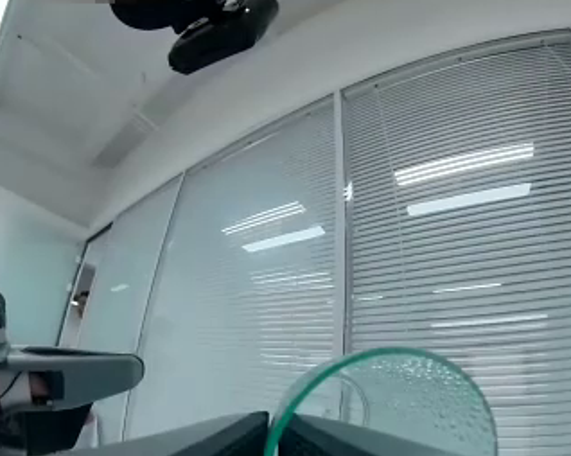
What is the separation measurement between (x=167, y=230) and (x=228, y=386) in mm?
1041

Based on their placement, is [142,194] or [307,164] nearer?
[307,164]

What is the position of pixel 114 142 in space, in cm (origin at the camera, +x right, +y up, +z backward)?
(-206.3, 111.5, -303.5)

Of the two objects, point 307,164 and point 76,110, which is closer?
point 307,164

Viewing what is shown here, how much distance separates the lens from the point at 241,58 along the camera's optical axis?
2.34 meters

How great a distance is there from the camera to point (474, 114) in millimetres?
801

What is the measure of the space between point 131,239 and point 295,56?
1.68 metres

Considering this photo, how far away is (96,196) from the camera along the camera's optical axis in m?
3.15

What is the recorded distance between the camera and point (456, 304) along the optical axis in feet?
1.87

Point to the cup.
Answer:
(417, 408)

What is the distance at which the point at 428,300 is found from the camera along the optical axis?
0.61 metres

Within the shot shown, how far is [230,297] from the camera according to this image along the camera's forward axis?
3.270 ft

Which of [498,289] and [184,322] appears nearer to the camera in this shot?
[498,289]

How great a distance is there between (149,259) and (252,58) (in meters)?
1.81

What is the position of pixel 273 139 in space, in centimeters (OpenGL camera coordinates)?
(-5.8, 45.1, -138.3)

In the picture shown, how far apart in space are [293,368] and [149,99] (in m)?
2.80

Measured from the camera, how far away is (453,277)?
606mm

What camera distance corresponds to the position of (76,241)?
2.71m
